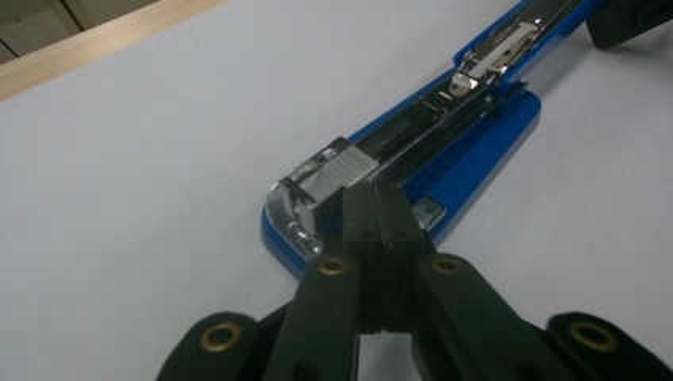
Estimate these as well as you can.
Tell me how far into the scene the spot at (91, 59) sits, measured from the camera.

26.2cm.

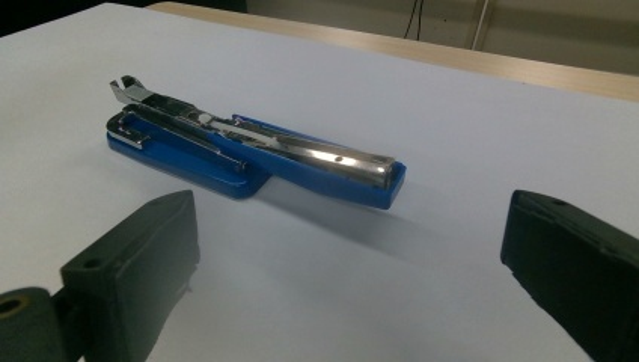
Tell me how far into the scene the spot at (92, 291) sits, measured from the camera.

5.8cm.

